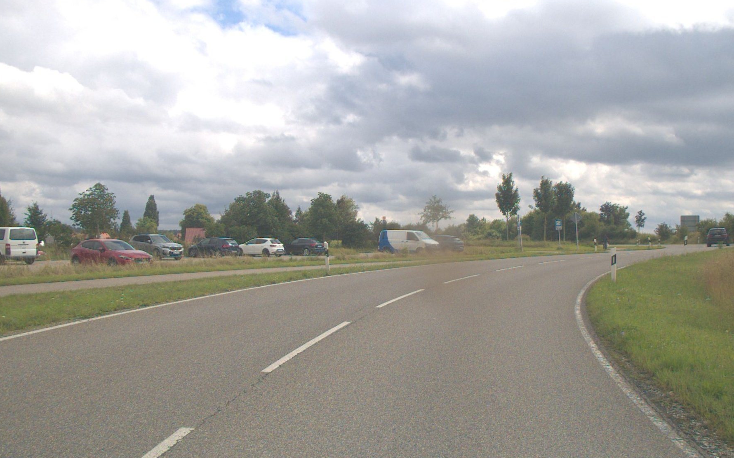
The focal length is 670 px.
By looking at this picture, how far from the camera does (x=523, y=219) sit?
68.6m

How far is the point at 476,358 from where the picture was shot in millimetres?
8077

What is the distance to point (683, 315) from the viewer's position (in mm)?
12324

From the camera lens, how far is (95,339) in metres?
8.76

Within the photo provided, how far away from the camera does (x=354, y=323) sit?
10641 millimetres

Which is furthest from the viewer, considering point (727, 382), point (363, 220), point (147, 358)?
point (363, 220)

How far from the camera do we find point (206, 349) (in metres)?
8.21

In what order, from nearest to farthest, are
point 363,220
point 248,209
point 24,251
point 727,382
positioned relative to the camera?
1. point 727,382
2. point 24,251
3. point 248,209
4. point 363,220

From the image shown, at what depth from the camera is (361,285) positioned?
17091mm

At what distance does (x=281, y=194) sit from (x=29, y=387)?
2616 inches

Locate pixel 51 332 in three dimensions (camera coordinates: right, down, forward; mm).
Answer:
(-4240, 1328, 8928)

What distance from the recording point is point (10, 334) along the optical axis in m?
8.77

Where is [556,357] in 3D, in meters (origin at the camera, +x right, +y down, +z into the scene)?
(2.32, 1.50, 8.17)

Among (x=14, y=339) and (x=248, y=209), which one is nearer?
(x=14, y=339)

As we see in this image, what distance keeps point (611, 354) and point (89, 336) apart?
268 inches

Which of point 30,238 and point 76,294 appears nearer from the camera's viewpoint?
point 76,294

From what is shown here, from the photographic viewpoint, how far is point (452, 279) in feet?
63.5

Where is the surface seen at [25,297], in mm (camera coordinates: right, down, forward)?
(-7364, 1420, 14352)

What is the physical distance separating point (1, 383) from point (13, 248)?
32992 mm

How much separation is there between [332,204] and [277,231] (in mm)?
5419

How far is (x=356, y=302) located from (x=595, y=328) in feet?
15.7

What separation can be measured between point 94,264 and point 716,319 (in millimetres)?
21222

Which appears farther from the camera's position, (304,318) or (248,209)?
(248,209)
